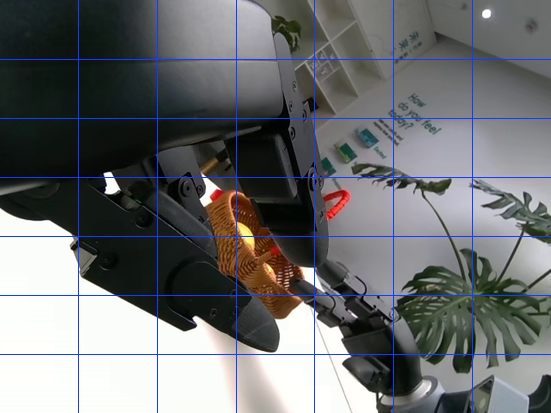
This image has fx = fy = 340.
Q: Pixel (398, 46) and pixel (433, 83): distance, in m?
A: Roughly 0.53 m.
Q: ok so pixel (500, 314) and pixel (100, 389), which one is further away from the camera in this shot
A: Pixel (500, 314).
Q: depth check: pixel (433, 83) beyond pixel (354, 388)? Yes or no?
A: Yes.
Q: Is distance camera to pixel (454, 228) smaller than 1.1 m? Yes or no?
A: No.
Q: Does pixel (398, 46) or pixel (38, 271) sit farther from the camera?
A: Pixel (398, 46).
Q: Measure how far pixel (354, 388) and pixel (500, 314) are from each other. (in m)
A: Roughly 1.16 m.
